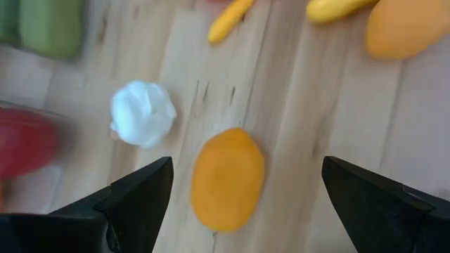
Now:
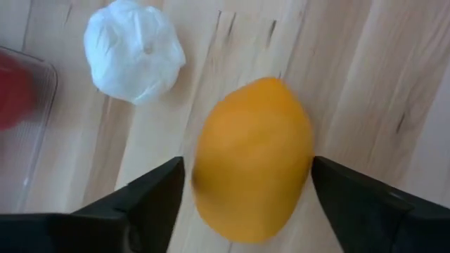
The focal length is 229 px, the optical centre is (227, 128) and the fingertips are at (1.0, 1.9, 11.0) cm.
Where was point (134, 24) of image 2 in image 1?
[145, 97]
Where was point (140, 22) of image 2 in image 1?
[149, 96]
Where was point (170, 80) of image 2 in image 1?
[167, 129]
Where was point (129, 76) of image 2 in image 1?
[142, 129]
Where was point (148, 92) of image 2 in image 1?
[154, 139]
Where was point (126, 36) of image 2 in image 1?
[140, 105]
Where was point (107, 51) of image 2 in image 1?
[129, 116]
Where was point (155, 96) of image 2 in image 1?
[158, 141]
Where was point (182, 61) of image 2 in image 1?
[174, 115]
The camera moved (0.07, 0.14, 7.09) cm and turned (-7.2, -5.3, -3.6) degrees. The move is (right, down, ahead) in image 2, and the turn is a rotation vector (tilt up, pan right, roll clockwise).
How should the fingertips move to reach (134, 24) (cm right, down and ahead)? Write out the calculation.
In image 1: (145, 97)
Lens distortion: small
Without the rotation = (145, 97) rotated by (7.2, 5.3, 3.6) degrees = (169, 64)
Shift in y = 64 - 24 = 40 px
Pixels from centre = 64 - 128 = -64 px
Depth = (focal length · move down - pixels from centre · move ahead) / shift = (229 · 0.14 - (-64) · 7.09) / 40 = (32.06 - (-453.76)) / 40 = 485.82 / 40 = 12.1 cm
Right of the camera ≈ -5.0 cm
Down from the camera ≈ -5.7 cm
Offset = (right, down, depth) - fingertips = (-5.0, -5.7, 12.1) - (1.0, 1.9, 11.0) = (-6.0, -7.6, 1.1) cm
Between the fingers? no
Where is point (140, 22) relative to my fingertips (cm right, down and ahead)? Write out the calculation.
In image 1: (149, 96)
Lens distortion: small
Without the rotation = (149, 96) rotated by (7.2, 5.3, 3.6) degrees = (173, 63)
Shift in y = 63 - 22 = 41 px
Pixels from centre = 63 - 128 = -65 px
Depth = (focal length · move down - pixels from centre · move ahead) / shift = (229 · 0.14 - (-65) · 7.09) / 41 = (32.06 - (-460.85)) / 41 = 492.91 / 41 = 12.0 cm
Right of the camera ≈ -4.6 cm
Down from the camera ≈ -5.7 cm
Offset = (right, down, depth) - fingertips = (-4.6, -5.7, 12.0) - (1.0, 1.9, 11.0) = (-5.6, -7.6, 1.0) cm
Between the fingers? no
